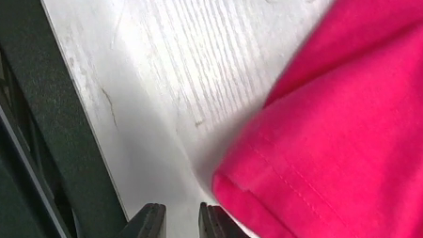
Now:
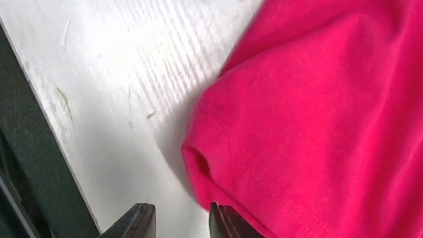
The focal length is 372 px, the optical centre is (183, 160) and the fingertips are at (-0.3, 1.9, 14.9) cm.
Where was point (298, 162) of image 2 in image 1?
[350, 184]
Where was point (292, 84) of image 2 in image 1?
[355, 100]
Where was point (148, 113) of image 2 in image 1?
[197, 120]
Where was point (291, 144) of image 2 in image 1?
[345, 165]
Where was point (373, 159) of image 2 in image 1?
out of view
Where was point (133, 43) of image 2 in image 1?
[188, 44]
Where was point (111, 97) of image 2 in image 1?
[158, 102]
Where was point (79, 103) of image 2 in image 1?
[124, 106]
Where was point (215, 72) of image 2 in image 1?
[273, 81]
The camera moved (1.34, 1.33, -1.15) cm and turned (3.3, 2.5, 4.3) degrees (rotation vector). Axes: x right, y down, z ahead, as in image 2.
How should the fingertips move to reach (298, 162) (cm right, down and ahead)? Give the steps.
In image 1: (350, 184)
Lens distortion: small
Without the rotation = (350, 184) rotated by (-3.3, -2.5, -4.3) degrees = (334, 193)
Parallax in x = 334 - 298 = 36 px
Pixels from centre = 334 - 183 = 151 px
Depth = (focal length * move right - pixels from centre * move ahead) / parallax = (372 * 1.34 - 151 * (-1.15)) / 36 = (498.48 - (-173.65)) / 36 = 672.13 / 36 = 18.7 cm
Right of the camera = (x - centre x) * depth / focal length = (298 - 183) * 18.7 / 372 = 5.8 cm
Down from the camera = (y - centre y) * depth / focal length = (162 - 160) * 18.7 / 372 = 0.1 cm
Offset = (right, down, depth) - fingertips = (5.8, 0.1, 18.7) - (-0.3, 1.9, 14.9) = (6.1, -1.8, 3.8) cm
Would closing now pinch that exact spot? no
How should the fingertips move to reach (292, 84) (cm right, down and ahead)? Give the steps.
In image 1: (355, 100)
Lens distortion: small
Without the rotation = (355, 100) rotated by (-3.3, -2.5, -4.3) degrees = (330, 111)
Parallax in x = 330 - 292 = 38 px
Pixels from centre = 330 - 183 = 147 px
Depth = (focal length * move right - pixels from centre * move ahead) / parallax = (372 * 1.34 - 147 * (-1.15)) / 38 = (498.48 - (-169.05)) / 38 = 667.53 / 38 = 17.6 cm
Right of the camera = (x - centre x) * depth / focal length = (292 - 183) * 17.6 / 372 = 5.2 cm
Down from the camera = (y - centre y) * depth / focal length = (84 - 160) * 17.6 / 372 = -3.6 cm
Offset = (right, down, depth) - fingertips = (5.2, -3.6, 17.6) - (-0.3, 1.9, 14.9) = (5.5, -5.5, 2.7) cm
Would closing now pinch that exact spot? no
